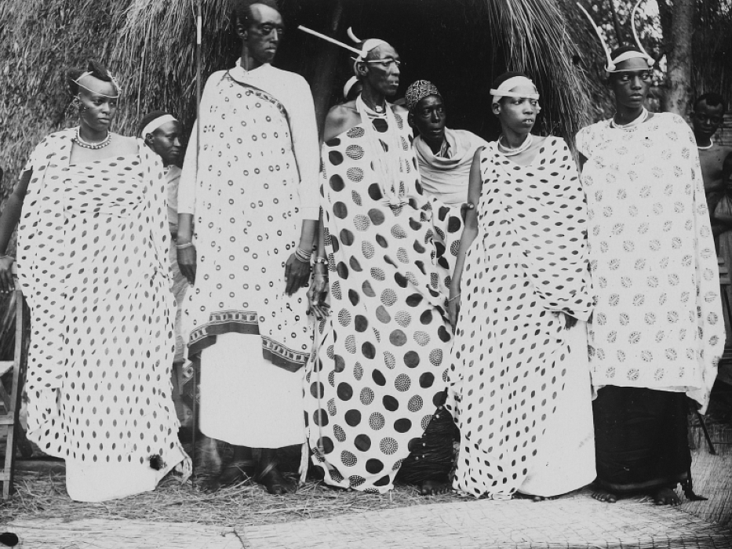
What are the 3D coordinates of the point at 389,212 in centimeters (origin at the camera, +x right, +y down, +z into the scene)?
(12, -31, 436)

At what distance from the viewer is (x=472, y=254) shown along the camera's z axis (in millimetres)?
4442

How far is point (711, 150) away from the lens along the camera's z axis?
457cm

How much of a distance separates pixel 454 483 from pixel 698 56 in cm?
255

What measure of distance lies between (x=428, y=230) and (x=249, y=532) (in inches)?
67.7

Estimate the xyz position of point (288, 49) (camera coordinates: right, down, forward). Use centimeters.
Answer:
(-39, -114, 439)

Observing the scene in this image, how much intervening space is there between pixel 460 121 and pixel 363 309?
1.11 metres

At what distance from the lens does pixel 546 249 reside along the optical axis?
4377 mm

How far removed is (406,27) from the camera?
4.48m

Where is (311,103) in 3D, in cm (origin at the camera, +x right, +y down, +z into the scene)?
(-27, -86, 437)

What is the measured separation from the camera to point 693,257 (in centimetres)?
443

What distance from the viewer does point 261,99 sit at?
4329 millimetres

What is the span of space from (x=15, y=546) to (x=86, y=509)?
352mm

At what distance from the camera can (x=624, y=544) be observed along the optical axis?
4.12 m

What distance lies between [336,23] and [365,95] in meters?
0.40

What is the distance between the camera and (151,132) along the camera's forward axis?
4.37 meters

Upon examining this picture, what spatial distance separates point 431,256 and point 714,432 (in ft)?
5.65

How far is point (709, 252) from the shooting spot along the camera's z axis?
4.44 meters
